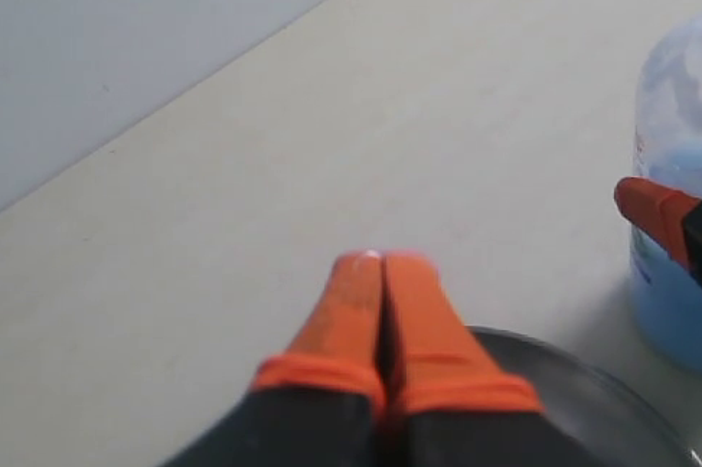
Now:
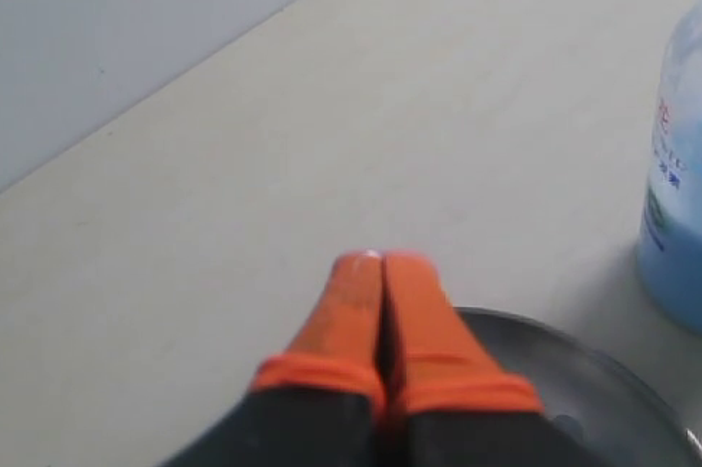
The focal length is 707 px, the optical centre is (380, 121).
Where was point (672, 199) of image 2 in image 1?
hidden
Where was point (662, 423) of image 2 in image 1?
[662, 442]
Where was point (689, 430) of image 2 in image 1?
[692, 449]
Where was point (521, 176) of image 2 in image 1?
[516, 199]
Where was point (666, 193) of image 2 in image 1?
hidden
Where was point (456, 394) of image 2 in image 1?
on the gripper
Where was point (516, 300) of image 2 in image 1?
[515, 324]
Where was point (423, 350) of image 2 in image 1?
on the gripper
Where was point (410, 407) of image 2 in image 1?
on the gripper
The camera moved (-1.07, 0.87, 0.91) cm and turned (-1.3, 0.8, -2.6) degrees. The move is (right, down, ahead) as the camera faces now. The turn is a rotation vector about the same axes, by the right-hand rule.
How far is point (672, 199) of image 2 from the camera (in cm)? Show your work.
Same point in image 1: hidden, so can't triangulate
Depth by eye: about 31.4 cm
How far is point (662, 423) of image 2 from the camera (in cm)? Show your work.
Same point in image 1: (662, 442)
Lens distortion: small
Without the rotation = (662, 442) rotated by (1.3, -0.8, 2.6) degrees = (634, 433)
Disparity in x = 634 - 662 = -28 px
Pixels from centre = 634 - 380 = 254 px
Depth = (focal length * move right - pixels from centre * move ahead) / disparity = (707 * (-1.07) - 254 * 0.91) / (-28) = (-756.49 - 231.14) / (-28) = -987.63 / (-28) = 35.3 cm
